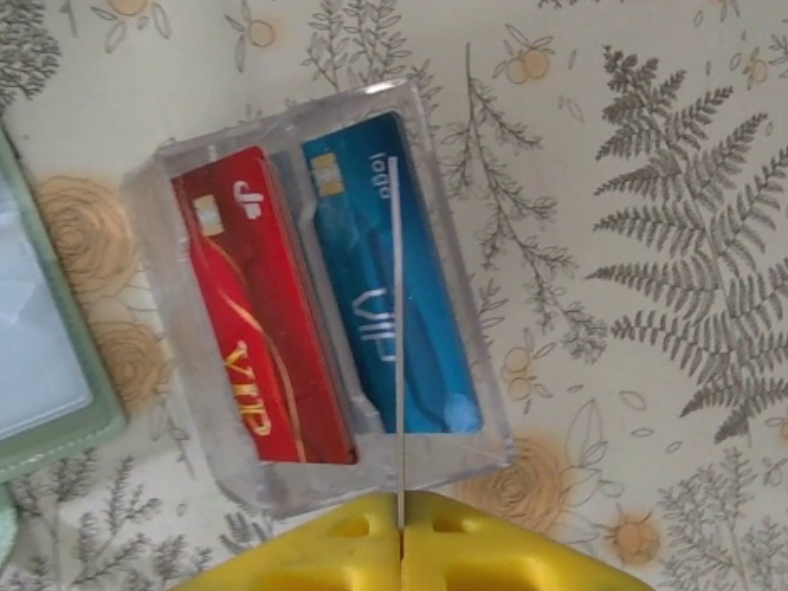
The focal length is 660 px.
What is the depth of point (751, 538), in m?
0.261
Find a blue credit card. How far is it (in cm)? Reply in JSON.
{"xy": [346, 158], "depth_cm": 16.6}
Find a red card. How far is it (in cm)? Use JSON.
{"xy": [246, 259], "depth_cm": 17.6}
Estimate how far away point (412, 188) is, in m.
0.163
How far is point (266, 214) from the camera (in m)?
0.169
